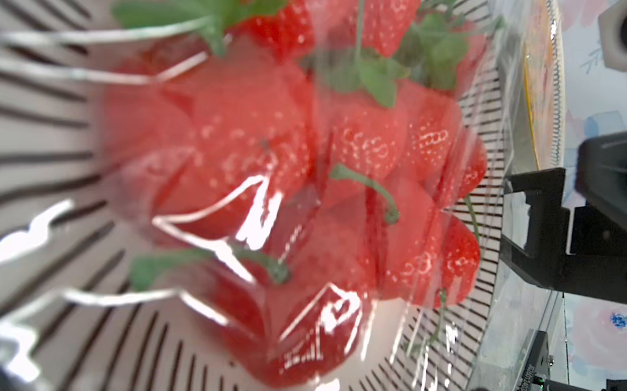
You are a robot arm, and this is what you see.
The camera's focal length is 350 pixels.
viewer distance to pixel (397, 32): 11 cm
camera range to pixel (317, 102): 9 cm
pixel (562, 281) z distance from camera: 18 cm
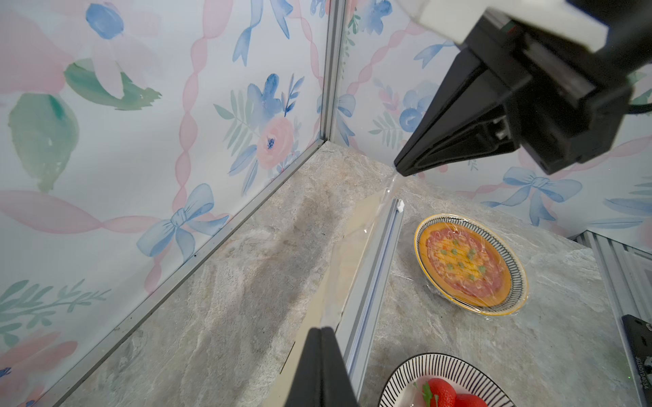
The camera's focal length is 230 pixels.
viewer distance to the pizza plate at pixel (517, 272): 43 cm
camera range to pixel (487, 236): 49 cm
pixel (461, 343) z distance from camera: 37 cm
